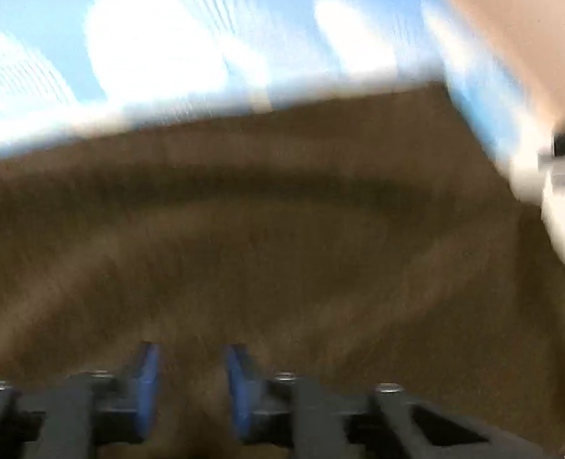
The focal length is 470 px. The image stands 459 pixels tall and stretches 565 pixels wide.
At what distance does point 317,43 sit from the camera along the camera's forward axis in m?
0.496

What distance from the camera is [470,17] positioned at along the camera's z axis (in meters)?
0.845

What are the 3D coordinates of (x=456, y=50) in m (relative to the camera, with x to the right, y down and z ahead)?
(0.306, -0.299, 0.727)

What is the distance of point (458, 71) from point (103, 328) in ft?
2.133

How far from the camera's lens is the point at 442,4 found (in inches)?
32.01

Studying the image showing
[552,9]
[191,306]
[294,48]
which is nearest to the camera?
[191,306]

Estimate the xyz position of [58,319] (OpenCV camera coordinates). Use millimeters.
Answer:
(-109, 45, 210)

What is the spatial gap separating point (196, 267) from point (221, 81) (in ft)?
0.629

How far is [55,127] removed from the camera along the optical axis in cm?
28.3

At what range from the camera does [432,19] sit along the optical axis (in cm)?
75.0

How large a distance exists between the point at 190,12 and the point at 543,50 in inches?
41.91

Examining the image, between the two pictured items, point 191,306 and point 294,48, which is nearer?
point 191,306

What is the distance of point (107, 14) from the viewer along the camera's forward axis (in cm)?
36.5

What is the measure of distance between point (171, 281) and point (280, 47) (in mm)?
300

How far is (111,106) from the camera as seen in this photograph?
0.314 meters

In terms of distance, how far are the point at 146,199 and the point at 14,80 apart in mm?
143

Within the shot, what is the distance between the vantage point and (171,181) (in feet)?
0.891

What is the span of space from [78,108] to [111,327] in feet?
0.541

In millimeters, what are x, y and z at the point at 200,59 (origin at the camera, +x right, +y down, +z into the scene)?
(-67, -147, 387)

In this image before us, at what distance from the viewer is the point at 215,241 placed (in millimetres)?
273

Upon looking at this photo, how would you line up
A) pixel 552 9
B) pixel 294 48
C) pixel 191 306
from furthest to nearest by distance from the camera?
pixel 552 9
pixel 294 48
pixel 191 306
